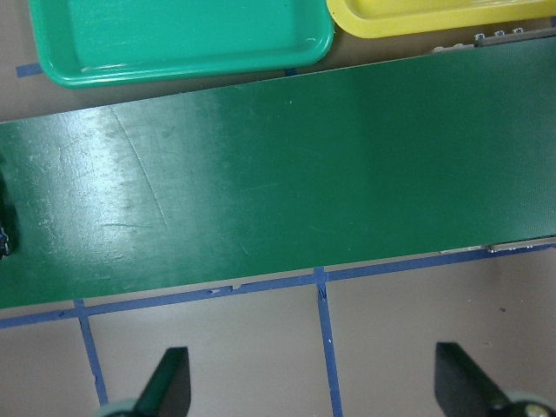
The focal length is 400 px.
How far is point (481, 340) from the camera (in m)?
0.408
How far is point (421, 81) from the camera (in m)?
0.300
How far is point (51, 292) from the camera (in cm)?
33.5
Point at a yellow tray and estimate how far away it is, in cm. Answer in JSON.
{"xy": [363, 17], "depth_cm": 33.4}
